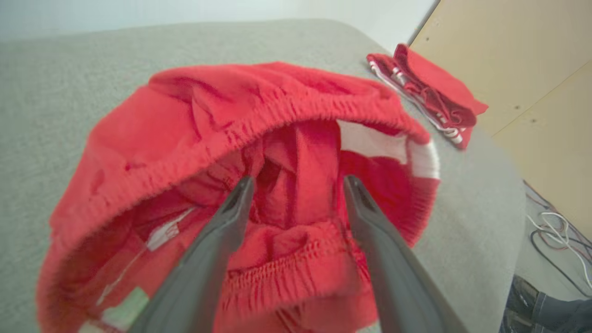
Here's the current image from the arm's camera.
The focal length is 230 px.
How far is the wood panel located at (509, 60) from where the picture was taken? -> It's about 83.4 centimeters away.
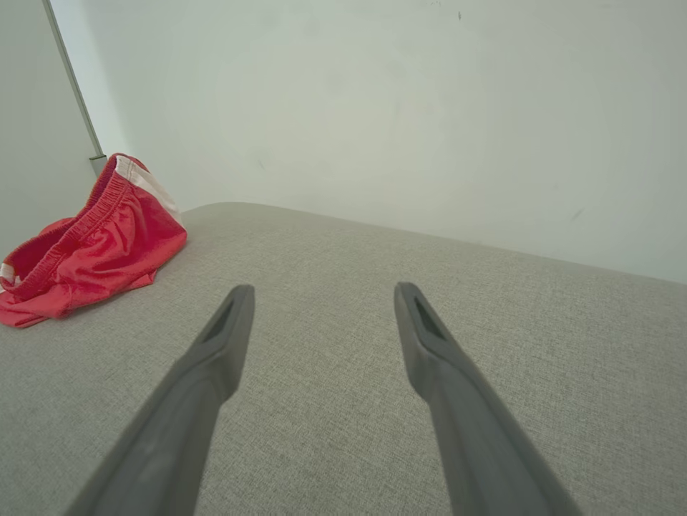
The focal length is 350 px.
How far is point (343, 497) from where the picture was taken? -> It's about 16.6 centimeters away.
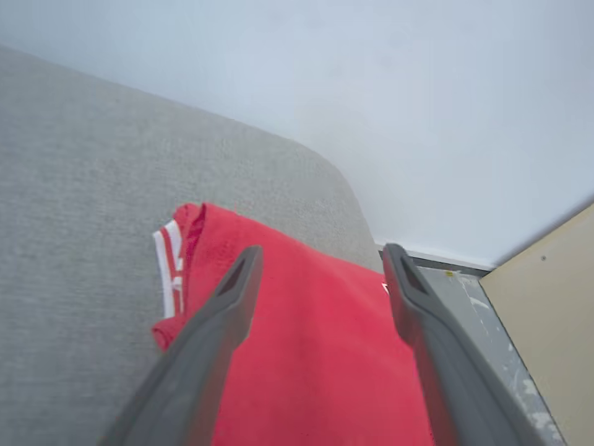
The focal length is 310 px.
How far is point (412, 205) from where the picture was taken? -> It's about 65.7 centimeters away.
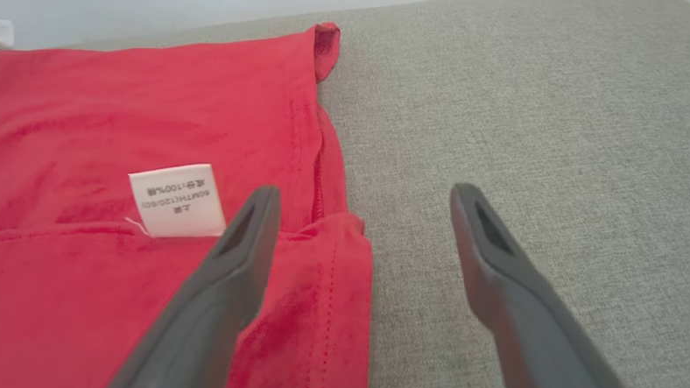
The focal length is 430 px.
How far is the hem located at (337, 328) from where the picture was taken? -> It's about 14.9 centimeters away.
